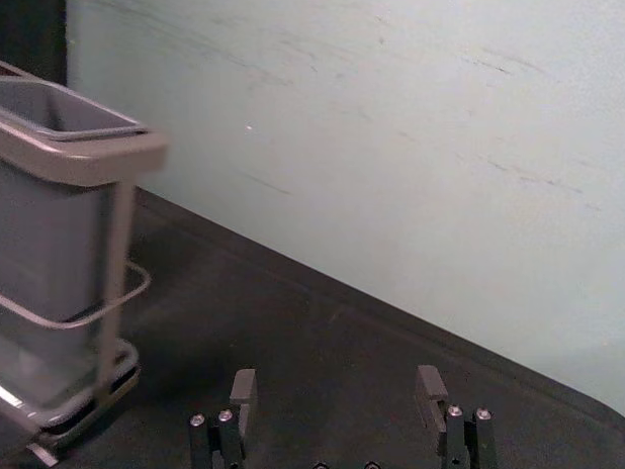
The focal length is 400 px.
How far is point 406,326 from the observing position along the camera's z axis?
0.405 metres

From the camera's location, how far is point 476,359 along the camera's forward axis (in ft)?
1.307

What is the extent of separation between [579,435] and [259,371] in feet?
0.958

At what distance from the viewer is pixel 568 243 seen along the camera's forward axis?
641 millimetres

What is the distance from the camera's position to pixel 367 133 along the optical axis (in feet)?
2.209

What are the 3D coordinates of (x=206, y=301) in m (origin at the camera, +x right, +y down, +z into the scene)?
(-0.094, 0.060, 0.354)

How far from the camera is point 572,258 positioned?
2.124ft

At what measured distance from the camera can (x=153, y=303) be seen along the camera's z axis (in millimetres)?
332

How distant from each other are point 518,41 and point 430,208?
0.276 metres

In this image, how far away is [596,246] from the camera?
63.1cm

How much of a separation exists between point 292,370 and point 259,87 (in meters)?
0.539

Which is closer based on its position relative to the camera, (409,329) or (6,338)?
(6,338)

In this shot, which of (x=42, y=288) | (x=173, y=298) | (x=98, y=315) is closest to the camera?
(x=42, y=288)

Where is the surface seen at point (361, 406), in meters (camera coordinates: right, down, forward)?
(0.037, 0.132, 0.303)

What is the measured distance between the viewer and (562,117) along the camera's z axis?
0.582 meters

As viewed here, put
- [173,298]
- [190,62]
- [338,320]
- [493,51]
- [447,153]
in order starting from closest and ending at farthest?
[173,298], [338,320], [493,51], [447,153], [190,62]

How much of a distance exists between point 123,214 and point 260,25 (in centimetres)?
59.6

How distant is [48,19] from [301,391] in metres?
0.812

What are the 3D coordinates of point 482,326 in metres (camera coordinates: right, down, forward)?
(0.316, 0.172, 0.739)

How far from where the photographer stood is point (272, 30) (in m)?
0.658

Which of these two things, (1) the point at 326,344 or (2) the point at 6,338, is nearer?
(2) the point at 6,338

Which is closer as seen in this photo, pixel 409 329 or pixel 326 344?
pixel 326 344

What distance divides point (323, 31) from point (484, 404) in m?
0.572
